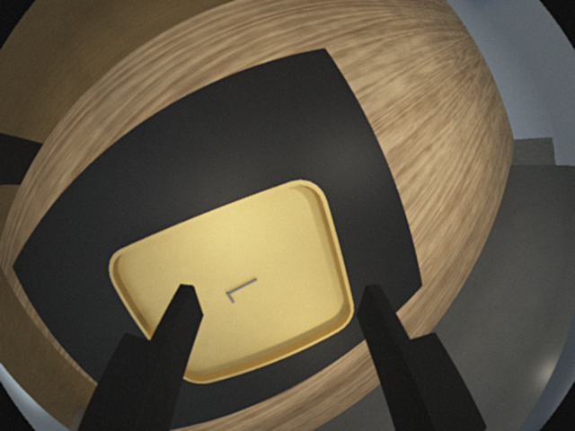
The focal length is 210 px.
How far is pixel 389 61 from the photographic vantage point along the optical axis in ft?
0.744

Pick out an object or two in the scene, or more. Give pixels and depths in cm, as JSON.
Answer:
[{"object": "hex key", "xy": [238, 288], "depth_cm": 19.3}, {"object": "tray", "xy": [234, 257], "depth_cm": 19.2}]

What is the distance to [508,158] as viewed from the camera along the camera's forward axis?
43.1cm

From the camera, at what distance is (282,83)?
0.188m

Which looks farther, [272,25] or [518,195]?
[518,195]

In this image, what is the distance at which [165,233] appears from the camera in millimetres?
160

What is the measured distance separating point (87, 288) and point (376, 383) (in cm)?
52.1

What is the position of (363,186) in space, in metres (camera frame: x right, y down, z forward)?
(0.089, -0.034, 0.228)

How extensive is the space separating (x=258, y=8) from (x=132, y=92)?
0.609 ft

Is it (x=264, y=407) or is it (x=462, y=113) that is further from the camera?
(x=462, y=113)

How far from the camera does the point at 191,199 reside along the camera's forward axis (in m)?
0.178

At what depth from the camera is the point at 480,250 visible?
1.201 feet

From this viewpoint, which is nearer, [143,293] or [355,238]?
[143,293]

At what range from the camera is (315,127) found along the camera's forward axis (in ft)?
0.670

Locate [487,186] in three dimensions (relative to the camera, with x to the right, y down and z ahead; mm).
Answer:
(519, -76, 352)

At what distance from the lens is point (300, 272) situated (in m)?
0.213

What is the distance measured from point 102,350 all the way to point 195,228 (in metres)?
0.236

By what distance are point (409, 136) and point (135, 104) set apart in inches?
13.55
